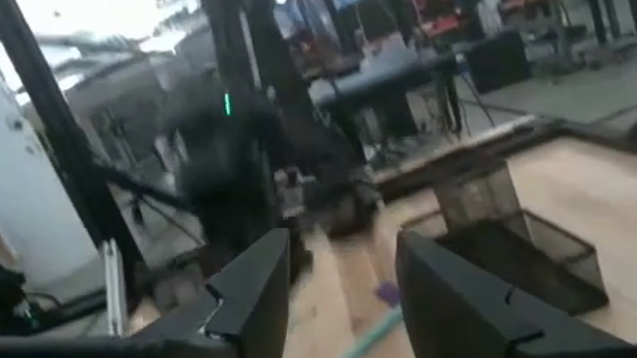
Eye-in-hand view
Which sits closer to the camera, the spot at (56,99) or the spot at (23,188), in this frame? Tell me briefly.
The spot at (56,99) sits closer.
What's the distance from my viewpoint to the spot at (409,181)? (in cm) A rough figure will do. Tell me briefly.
The depth is 75 cm.
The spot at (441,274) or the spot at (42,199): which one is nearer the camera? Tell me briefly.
The spot at (441,274) sits closer.
